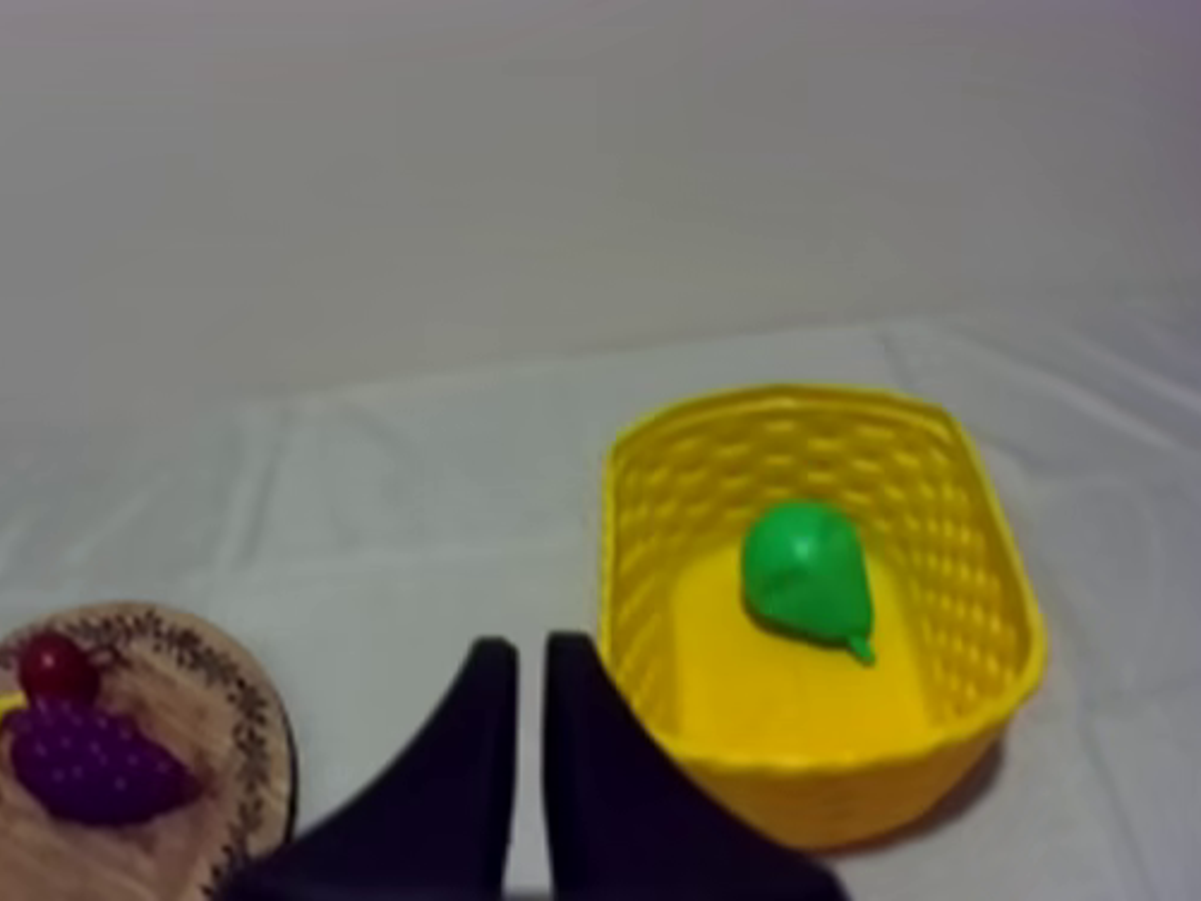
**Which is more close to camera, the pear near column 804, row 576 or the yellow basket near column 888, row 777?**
That would be the yellow basket.

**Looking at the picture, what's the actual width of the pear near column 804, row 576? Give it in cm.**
6.3 cm or so.

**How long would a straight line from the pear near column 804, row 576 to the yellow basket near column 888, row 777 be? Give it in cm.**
Best guess: 14.2 cm.

